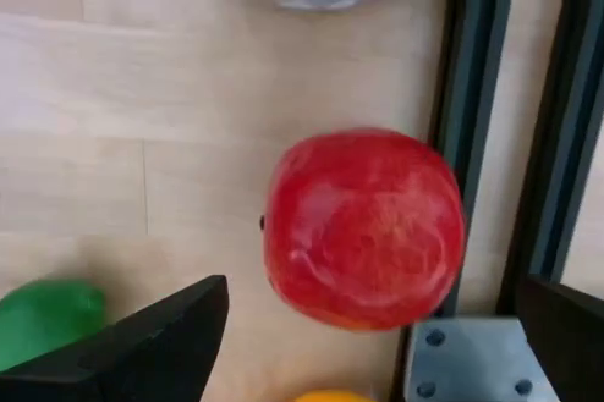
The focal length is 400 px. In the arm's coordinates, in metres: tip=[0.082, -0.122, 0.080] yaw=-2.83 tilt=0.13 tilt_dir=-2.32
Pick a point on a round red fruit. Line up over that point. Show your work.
Round red fruit: pixel (364, 230)
Where the gripper would land: (361, 268)
Offset right in the image ≈ 0.002 m
Offset up in the image ≈ 0.012 m
Image right, in the arm's axes = (cos(yaw), sin(yaw)) = (cos(-2.83), sin(-2.83)) = (-0.952, -0.307)
Image up, in the arm's axes = (-sin(yaw), cos(yaw)) = (0.307, -0.952)
Move = offset right * image right + offset up * image up = 0.002 * (-0.952, -0.307) + 0.012 * (0.307, -0.952) = (0.002, -0.012) m
New position = tip + move = (0.082, -0.122) + (0.002, -0.012) = (0.084, -0.134) m
Length of the move = sqrt(0.002^2 + (-0.012)^2) = 0.012 m
Lined up already (within 0.02 m)? 0.012 < 0.02, so yes
